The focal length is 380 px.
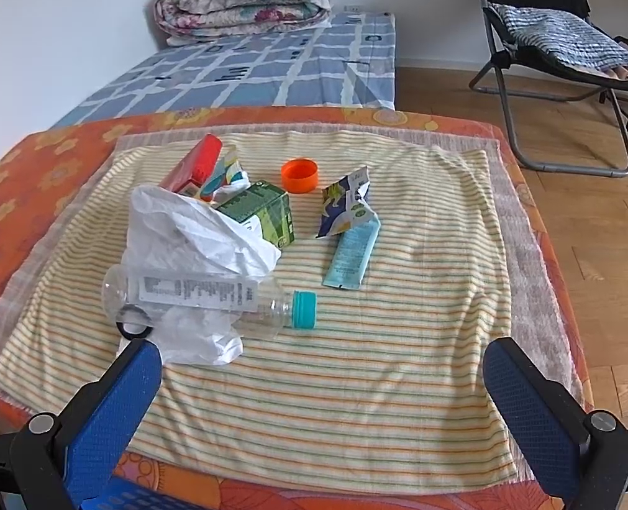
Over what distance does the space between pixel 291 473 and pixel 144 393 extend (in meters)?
0.20

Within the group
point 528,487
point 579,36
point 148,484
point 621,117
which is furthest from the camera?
point 621,117

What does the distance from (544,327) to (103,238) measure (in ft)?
1.68

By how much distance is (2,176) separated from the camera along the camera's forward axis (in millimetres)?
664

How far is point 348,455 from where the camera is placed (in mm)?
258

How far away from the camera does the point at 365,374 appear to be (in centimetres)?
29.9

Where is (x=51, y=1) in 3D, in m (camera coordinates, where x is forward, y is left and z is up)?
(0.767, 0.819, 0.756)

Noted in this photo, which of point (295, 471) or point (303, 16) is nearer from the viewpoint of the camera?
point (295, 471)

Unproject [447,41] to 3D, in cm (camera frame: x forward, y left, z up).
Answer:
(156.1, -64.7, 102.7)

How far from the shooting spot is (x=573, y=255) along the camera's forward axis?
30.45 inches

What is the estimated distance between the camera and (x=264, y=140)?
1.849 ft

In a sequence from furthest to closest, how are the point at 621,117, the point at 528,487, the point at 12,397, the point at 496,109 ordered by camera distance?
the point at 496,109
the point at 621,117
the point at 12,397
the point at 528,487

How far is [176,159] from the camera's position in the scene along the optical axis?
1.807ft

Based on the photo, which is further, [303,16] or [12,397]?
[303,16]

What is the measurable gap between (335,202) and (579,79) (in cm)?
86.1

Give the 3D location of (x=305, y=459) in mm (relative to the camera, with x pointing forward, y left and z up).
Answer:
(257, 7, -154)

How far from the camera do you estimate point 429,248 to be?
15.33 inches

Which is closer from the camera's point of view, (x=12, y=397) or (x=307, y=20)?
(x=12, y=397)

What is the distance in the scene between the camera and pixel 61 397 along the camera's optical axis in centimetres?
29.1

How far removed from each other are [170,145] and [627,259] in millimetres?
1059

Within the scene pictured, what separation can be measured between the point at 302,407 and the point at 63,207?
50.0cm

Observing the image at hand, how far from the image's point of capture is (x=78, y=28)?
0.92 meters

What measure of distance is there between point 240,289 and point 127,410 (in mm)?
256
